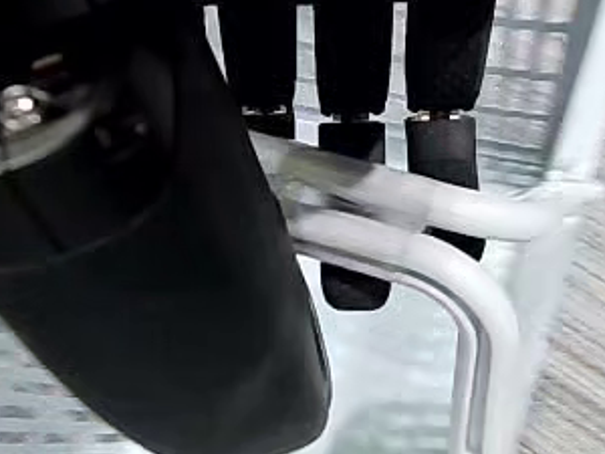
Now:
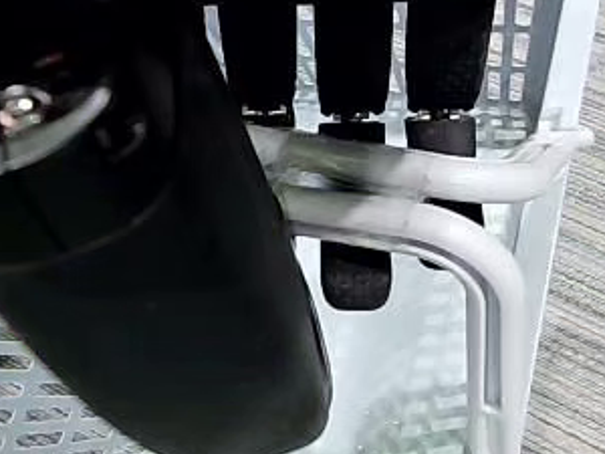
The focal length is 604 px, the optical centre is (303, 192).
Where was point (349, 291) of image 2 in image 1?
on the gripper
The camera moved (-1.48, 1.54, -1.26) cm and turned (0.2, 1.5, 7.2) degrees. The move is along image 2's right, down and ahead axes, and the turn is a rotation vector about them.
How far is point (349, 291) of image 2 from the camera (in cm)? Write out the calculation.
Same point in image 1: it moves with the camera, so can't triangulate
Depth by eye ≈ 13.2 cm
